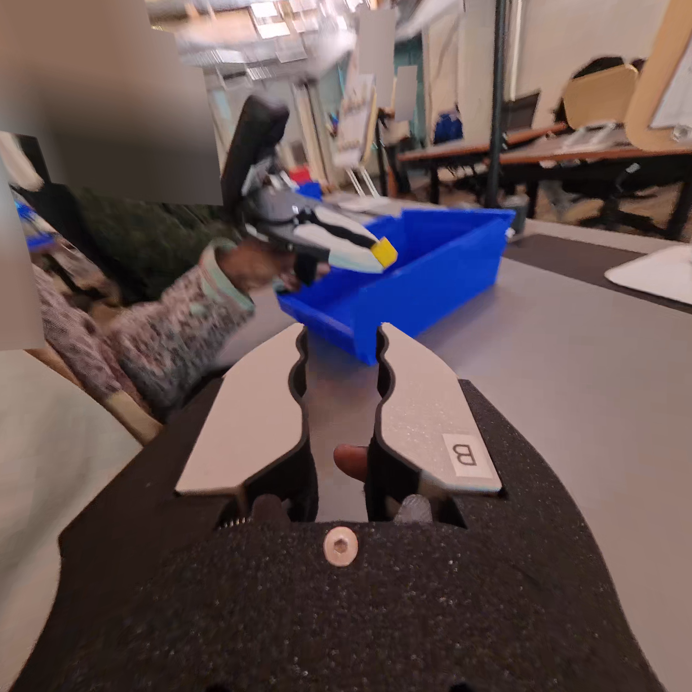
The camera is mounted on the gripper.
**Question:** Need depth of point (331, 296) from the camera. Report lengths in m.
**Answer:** Approximately 0.503 m.

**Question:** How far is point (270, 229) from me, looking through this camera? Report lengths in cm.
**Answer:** Approximately 27.1 cm.

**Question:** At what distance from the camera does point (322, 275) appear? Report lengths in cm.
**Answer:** Approximately 31.1 cm.

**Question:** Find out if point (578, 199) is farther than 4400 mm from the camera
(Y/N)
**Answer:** N.

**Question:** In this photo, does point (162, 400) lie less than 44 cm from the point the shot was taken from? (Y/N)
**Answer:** Y.

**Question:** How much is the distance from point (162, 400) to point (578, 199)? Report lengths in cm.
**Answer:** Approximately 261.8 cm.

